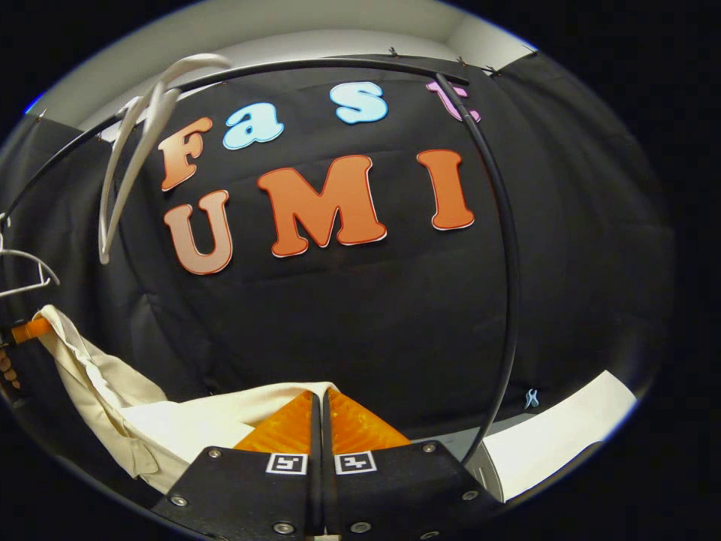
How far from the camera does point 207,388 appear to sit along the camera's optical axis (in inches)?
34.49

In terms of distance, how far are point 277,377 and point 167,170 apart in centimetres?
117.1

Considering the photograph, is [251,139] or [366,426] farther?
[251,139]

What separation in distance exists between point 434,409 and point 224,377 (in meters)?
1.029

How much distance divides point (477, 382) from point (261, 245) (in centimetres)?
114.1

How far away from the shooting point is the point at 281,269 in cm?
79.9

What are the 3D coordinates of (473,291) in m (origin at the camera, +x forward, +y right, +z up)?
(0.824, 0.427, -0.086)

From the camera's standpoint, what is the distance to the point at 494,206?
0.797 metres

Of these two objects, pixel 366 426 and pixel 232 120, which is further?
pixel 232 120

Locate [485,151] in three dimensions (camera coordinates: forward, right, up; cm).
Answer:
(23.9, 16.8, 16.9)

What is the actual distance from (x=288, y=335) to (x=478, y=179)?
3.281 ft

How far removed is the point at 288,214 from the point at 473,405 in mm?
1298

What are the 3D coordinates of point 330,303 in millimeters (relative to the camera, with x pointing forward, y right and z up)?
(820, -101, -132)

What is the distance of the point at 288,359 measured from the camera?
868mm

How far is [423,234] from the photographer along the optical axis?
78.8 cm

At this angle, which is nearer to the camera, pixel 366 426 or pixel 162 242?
pixel 366 426

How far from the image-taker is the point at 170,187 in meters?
0.717

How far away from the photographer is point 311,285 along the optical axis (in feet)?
2.651

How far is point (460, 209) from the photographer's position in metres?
0.784

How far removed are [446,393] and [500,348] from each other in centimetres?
32.8

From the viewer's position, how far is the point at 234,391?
918 mm
